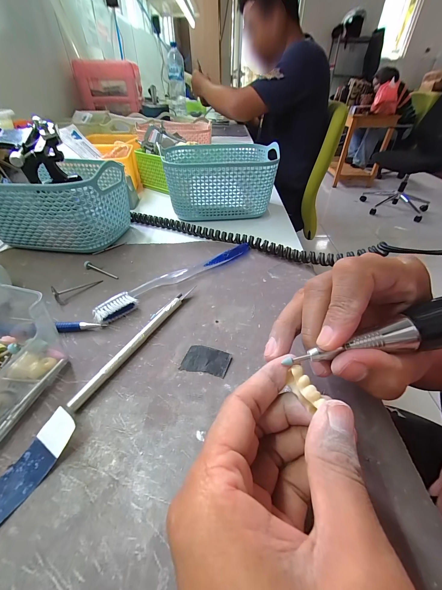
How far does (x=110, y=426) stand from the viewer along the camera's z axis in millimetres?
148

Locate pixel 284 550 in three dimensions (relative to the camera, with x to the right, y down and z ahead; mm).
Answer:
(19, 74, 70)

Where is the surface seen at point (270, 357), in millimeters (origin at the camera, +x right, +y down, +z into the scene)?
(28, 35, 135)

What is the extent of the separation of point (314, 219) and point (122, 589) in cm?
129.3

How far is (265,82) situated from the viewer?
81.6 centimetres

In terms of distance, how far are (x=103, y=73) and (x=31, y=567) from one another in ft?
3.501

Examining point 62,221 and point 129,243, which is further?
point 129,243

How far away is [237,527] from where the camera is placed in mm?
70

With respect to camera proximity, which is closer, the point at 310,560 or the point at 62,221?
the point at 310,560

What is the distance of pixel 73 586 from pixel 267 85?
114.5 centimetres

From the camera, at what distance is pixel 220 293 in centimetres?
24.4

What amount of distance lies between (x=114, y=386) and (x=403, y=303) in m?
0.188

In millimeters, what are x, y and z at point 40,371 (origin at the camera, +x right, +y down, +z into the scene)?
(-125, 53, 166)

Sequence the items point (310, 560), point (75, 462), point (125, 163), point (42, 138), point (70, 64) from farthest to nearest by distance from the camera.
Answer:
1. point (70, 64)
2. point (125, 163)
3. point (42, 138)
4. point (75, 462)
5. point (310, 560)

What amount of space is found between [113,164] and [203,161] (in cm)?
17.6

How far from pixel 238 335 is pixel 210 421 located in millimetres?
71

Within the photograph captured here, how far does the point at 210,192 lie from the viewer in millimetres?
337

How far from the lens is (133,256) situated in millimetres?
295

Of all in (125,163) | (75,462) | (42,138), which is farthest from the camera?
(125,163)

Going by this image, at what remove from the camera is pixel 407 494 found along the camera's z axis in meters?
0.124

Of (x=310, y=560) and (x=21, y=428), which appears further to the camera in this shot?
(x=21, y=428)

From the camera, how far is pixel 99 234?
0.286 meters

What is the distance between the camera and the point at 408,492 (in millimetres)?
124
